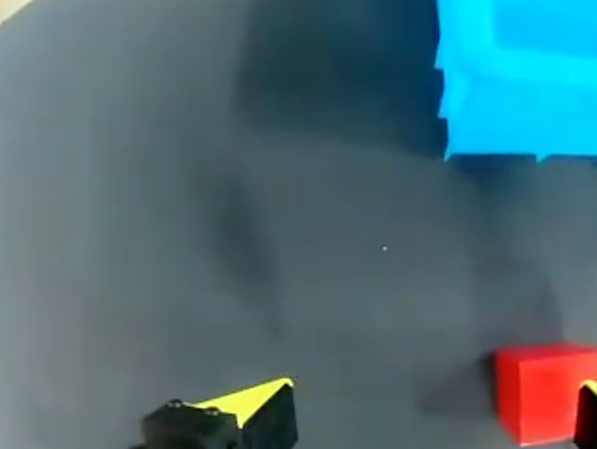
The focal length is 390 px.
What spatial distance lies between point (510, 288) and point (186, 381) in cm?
13.3

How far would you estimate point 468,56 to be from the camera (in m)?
0.075

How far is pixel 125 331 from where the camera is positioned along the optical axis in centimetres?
15.9

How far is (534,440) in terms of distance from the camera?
91 millimetres

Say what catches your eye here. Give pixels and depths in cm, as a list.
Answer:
- red cube (549, 392): 9.3 cm

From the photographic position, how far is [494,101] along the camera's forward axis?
91mm

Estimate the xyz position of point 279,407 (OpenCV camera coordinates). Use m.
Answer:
(-0.008, 0.048, 0.098)

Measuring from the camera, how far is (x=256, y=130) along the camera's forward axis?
6.37 inches

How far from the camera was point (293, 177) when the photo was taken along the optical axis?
6.03 inches

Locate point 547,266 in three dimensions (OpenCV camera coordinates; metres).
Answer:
(0.091, 0.015, 0.122)

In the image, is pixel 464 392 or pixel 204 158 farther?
pixel 204 158

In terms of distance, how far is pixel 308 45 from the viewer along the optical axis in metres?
0.166

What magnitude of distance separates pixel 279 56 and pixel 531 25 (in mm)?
116

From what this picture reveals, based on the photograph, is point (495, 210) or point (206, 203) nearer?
point (495, 210)

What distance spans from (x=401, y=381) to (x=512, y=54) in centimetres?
11.1

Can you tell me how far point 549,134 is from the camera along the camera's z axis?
10.7 centimetres

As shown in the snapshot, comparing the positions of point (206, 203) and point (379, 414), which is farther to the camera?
point (206, 203)

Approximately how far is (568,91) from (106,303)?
0.628 feet
